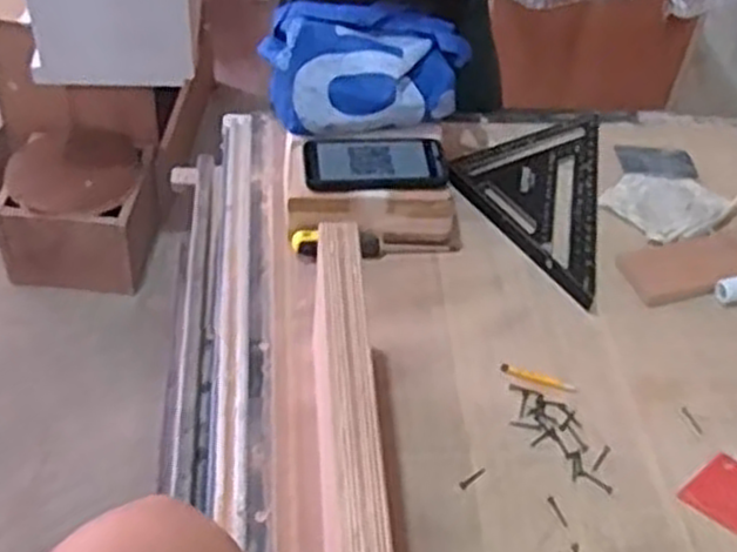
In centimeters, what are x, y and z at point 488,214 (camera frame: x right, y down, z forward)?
(15.5, -7.9, 115.8)

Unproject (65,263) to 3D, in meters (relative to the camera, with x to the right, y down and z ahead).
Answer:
(-0.636, -0.026, 1.884)

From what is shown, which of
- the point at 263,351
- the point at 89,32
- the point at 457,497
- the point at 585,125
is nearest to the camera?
the point at 457,497

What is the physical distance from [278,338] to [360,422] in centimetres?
30.6

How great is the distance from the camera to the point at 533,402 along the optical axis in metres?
0.96

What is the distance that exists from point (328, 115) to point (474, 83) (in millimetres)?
328

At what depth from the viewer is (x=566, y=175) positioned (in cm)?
121.1

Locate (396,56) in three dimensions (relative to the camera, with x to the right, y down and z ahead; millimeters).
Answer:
(34, -273, 1123)

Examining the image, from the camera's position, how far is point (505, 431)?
0.94m

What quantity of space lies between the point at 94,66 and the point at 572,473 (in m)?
1.20

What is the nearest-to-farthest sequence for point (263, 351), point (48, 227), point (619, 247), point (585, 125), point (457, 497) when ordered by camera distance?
point (457, 497) < point (263, 351) < point (619, 247) < point (585, 125) < point (48, 227)

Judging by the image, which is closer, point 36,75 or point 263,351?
point 263,351

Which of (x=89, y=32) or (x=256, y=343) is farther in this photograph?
(x=89, y=32)

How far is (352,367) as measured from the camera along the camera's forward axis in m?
0.76

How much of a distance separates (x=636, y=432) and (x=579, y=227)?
0.30 m

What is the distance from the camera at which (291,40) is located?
1.15m

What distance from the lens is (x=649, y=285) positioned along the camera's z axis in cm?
108.7

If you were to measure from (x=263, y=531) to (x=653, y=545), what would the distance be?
0.37 m

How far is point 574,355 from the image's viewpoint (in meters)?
1.01

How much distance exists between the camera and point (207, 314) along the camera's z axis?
1139 millimetres

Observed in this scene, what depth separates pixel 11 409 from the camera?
1.72 m

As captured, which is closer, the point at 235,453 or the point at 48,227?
the point at 235,453

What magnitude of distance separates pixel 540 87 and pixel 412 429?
1.33 m
